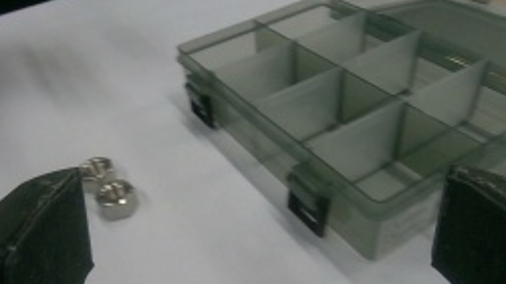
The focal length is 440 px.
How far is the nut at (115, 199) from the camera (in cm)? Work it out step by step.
Physical span: about 2.2 cm
Endpoints: (97, 199), (136, 199)
Span in pixels = 136 - 97 = 39 px
Depth = focal length * physical span / span in pixels = 440 * 2.2 / 39 = 24.8 cm
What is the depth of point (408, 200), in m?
0.183
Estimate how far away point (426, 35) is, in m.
0.273
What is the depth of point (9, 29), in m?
0.482
